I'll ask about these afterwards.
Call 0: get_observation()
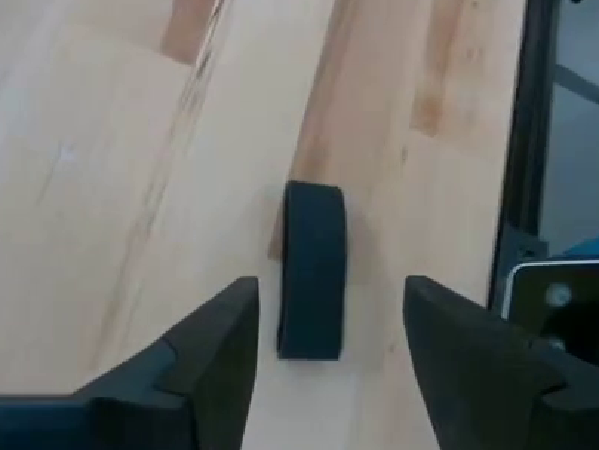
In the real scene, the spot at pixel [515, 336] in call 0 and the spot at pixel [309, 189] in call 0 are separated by 10 centimeters, point to point.
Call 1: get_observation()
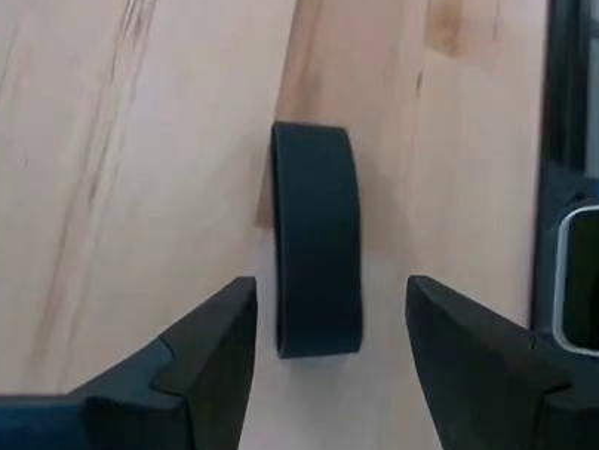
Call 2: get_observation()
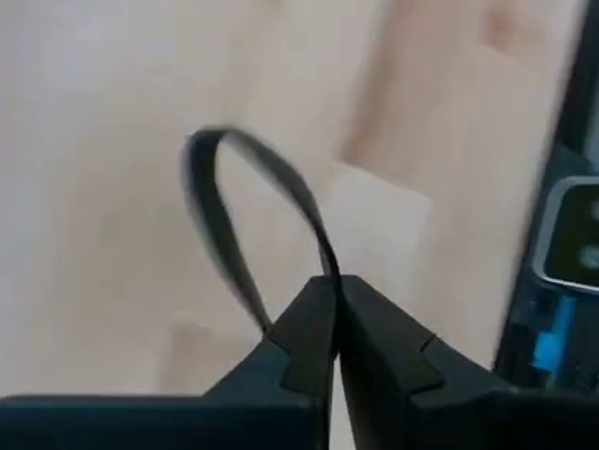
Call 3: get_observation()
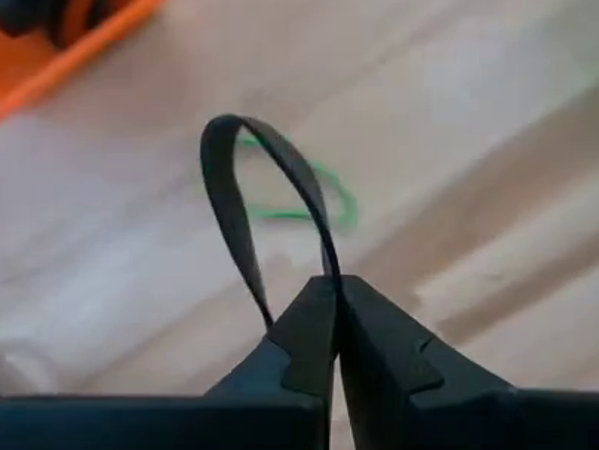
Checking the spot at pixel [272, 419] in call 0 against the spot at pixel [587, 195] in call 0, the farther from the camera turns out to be the spot at pixel [587, 195] in call 0.
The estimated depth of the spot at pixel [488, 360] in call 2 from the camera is 20 centimeters.
